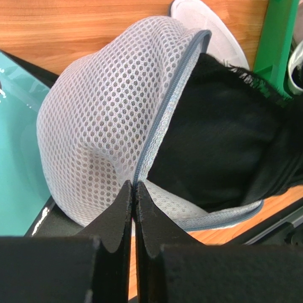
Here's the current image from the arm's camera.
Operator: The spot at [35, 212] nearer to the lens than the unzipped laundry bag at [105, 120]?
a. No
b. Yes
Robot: a.
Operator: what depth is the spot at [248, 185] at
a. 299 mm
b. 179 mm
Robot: b.
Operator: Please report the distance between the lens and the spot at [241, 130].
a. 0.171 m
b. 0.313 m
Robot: a.
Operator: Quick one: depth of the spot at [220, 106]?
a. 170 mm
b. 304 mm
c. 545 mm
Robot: a.
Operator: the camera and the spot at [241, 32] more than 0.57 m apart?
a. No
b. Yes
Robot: a.
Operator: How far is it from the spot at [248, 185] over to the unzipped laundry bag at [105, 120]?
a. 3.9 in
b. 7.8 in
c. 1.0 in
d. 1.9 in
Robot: a.
